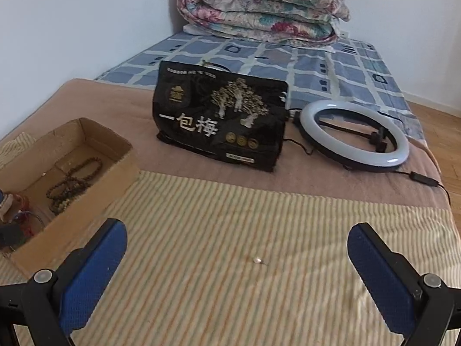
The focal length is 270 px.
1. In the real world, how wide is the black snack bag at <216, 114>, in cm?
14.8
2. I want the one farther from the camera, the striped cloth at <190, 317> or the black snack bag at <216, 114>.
black snack bag
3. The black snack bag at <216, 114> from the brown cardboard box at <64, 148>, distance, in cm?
29.4
